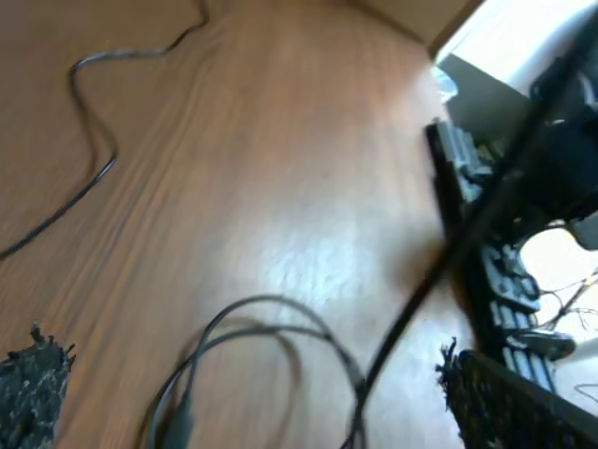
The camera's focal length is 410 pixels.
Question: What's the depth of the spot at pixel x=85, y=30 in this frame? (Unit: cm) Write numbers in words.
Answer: Thirty-seven centimetres

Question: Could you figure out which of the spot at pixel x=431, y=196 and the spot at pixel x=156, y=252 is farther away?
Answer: The spot at pixel x=431, y=196

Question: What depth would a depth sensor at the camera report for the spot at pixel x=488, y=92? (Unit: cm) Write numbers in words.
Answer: Two hundred forty-nine centimetres

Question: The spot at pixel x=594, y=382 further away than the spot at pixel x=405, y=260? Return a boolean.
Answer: True

